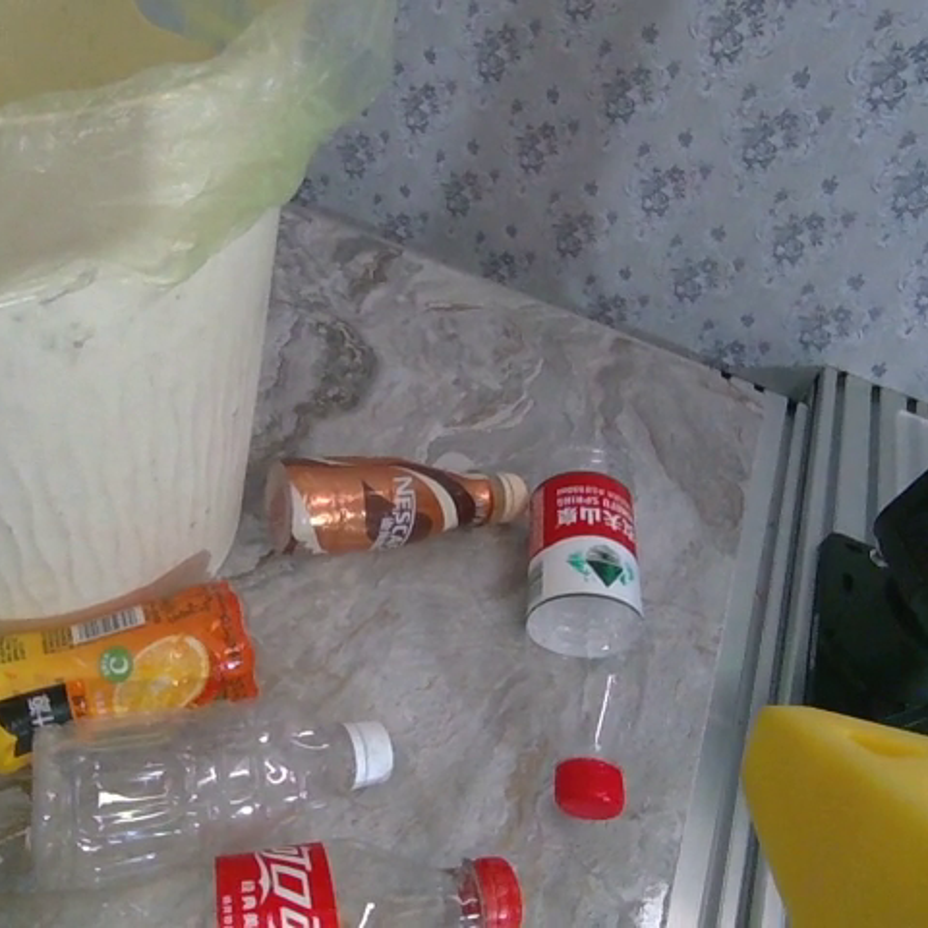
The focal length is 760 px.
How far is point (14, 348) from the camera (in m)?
0.233
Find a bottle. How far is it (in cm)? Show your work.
Position in the image: (140, 797)
Edges: (34, 811), (391, 764)
Size in the image = sqrt((391 - 34)^2 + (811 - 764)^2) = 360 px
Real size: about 15.7 cm
Depth = focal length * real size / size in the image = 760 * 15.7 / 360 = 33.1 cm
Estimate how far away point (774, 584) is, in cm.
50.6
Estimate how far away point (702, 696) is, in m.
0.439
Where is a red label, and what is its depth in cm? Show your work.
Position in the image: (277, 888)
Edges: (217, 885), (331, 885)
Size in the image = 331 - 217 = 114 px
Real size: about 4.4 cm
Depth = focal length * real size / size in the image = 760 * 4.4 / 114 = 29.3 cm
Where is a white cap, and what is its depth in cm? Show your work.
Position in the image: (372, 743)
Edges: (366, 721), (375, 784)
Size in the image = sqrt((375 - 366)^2 + (784 - 721)^2) = 64 px
Real size: about 2.9 cm
Depth = focal length * real size / size in the image = 760 * 2.9 / 64 = 34.4 cm
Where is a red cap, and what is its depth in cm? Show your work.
Position in the image: (586, 782)
Edges: (555, 788), (623, 788)
Size in the image = 623 - 555 = 68 px
Real size: about 3.1 cm
Depth = focal length * real size / size in the image = 760 * 3.1 / 68 = 34.6 cm
